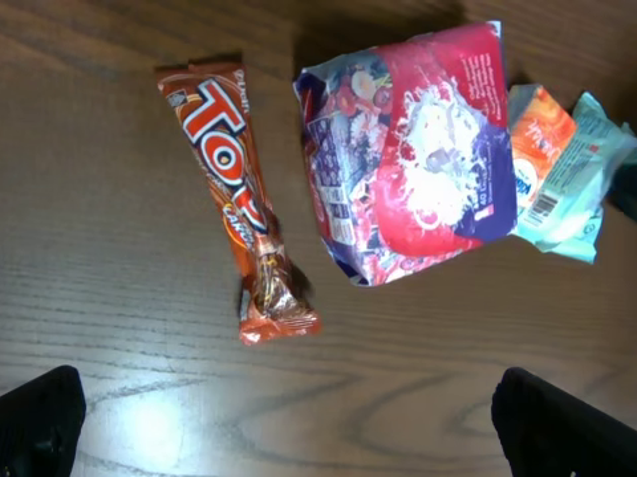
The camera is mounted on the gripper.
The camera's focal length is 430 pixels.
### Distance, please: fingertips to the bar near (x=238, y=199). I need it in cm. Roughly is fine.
16 cm

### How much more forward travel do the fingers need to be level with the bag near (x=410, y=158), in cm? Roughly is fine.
16 cm

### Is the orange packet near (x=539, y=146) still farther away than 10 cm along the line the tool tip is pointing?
yes

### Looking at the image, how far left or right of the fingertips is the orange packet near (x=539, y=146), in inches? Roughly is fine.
7 in to the right

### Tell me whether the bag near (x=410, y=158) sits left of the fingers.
no

